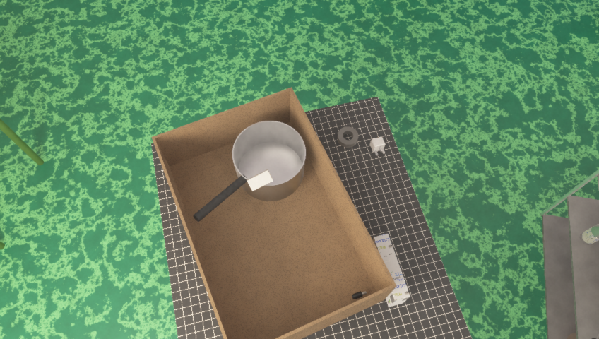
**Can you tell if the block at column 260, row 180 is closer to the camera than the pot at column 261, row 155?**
Yes

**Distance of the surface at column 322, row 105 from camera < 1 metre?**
No

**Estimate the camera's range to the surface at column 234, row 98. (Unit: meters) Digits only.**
2.24

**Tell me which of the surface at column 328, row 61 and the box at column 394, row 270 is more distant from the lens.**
surface at column 328, row 61

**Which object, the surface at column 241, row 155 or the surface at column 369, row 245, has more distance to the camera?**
surface at column 241, row 155

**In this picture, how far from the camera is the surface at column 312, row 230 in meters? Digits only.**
1.33

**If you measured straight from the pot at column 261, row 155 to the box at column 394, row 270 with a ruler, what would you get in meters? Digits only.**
0.51

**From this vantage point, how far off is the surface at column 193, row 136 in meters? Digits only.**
1.33

